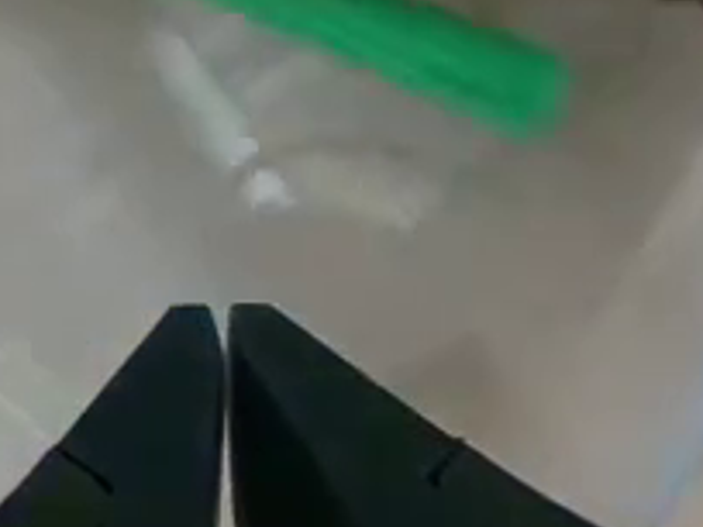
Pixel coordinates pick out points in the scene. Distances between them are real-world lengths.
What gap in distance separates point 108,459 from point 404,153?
71 millimetres

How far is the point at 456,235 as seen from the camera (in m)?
0.135

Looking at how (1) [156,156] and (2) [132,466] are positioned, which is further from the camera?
(1) [156,156]

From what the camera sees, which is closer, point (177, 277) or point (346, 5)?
point (346, 5)

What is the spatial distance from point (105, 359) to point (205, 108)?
0.038 metres

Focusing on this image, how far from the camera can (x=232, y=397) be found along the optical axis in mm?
90

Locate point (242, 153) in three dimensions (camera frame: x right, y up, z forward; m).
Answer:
(-0.014, 0.014, 0.140)

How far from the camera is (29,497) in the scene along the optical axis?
0.217ft

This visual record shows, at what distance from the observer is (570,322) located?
133 millimetres

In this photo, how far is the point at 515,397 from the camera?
13.7cm

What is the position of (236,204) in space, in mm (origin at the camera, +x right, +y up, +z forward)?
(-15, 7, 142)

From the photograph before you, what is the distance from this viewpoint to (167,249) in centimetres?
14.6

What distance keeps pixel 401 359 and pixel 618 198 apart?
3.2cm

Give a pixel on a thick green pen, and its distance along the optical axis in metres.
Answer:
(367, 32), 0.122 metres

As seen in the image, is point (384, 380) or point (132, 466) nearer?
point (132, 466)

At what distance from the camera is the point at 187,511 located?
0.218ft

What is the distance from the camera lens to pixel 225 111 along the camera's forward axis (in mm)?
140

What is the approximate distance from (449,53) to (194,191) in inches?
1.58
